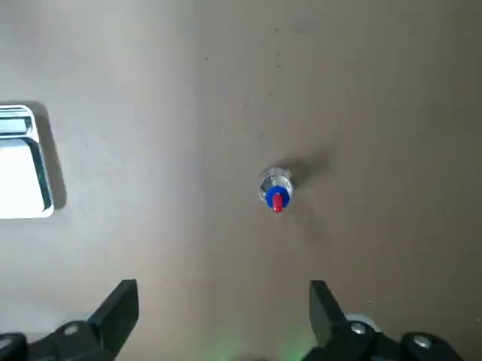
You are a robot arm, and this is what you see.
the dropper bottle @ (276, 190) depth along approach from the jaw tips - 278mm
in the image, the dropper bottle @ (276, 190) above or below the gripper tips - above
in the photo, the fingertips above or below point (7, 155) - below
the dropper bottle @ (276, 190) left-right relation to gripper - right
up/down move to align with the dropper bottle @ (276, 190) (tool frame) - up: 10mm
